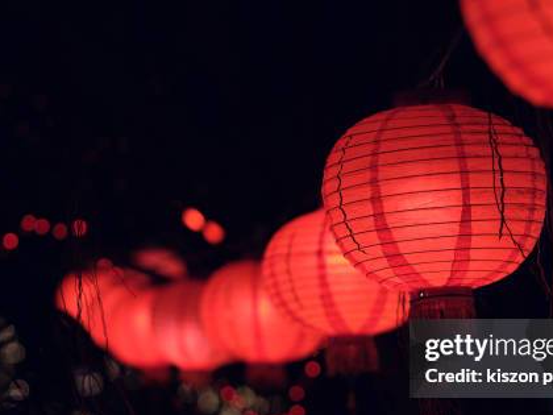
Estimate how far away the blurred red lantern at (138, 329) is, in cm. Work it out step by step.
Edges: (149, 287), (149, 368)
True size ≈ 39.0 cm
Size in the image = 368 - 287 = 81 px
Focal length ≈ 1400 px
Distance = focal length × true size / size in the image = 1400 × 39.0 / 81 = 674.1 cm
